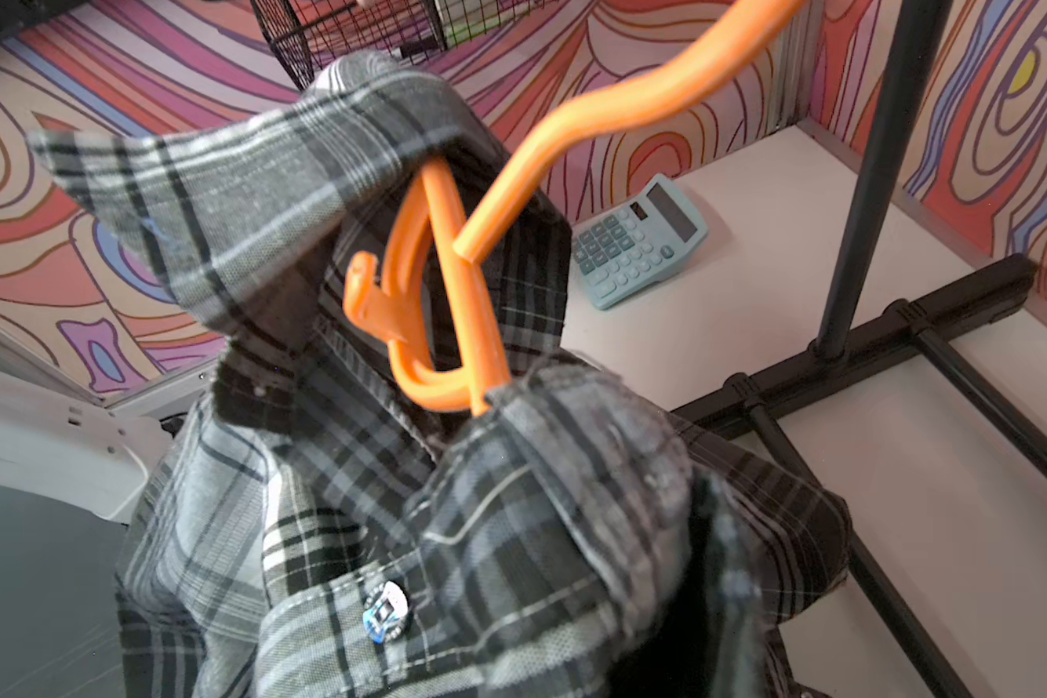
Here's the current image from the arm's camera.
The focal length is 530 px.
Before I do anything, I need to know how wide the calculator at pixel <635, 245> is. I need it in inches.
To fit around the calculator at pixel <635, 245>, the fingers should spread 5.8 in.
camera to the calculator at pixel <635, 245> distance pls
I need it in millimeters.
In this image, the depth of the calculator at pixel <635, 245> is roughly 605 mm.
